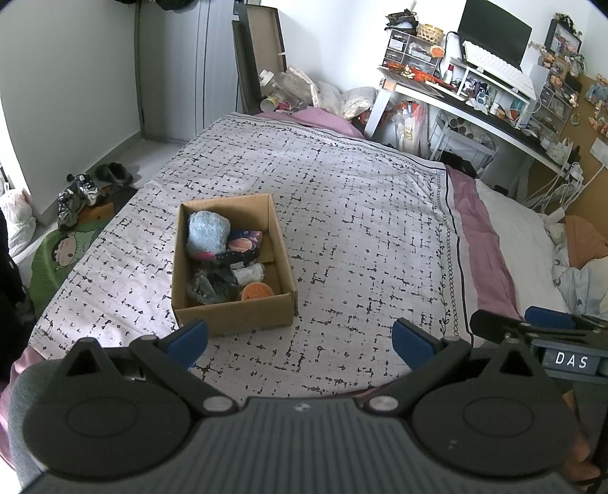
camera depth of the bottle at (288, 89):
978 mm
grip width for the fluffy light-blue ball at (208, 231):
61 mm
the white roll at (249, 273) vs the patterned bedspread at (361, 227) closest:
the white roll
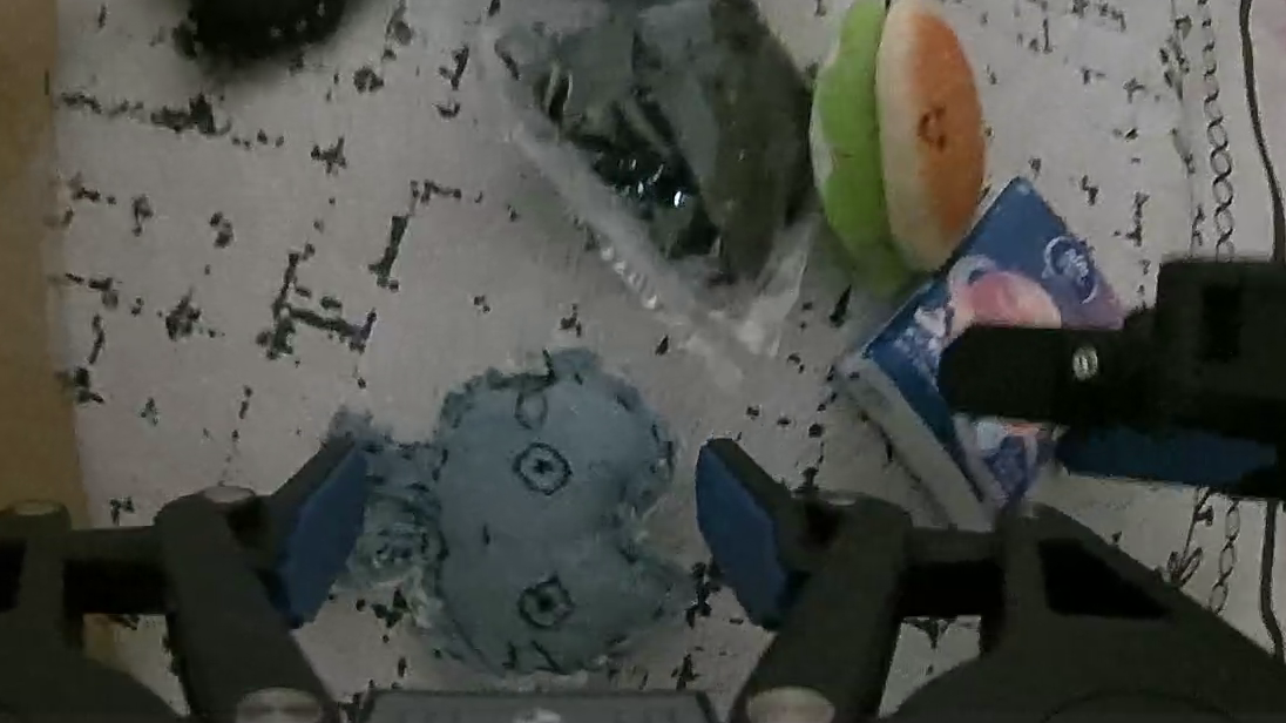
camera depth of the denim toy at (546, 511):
144 mm
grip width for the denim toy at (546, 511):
56 mm
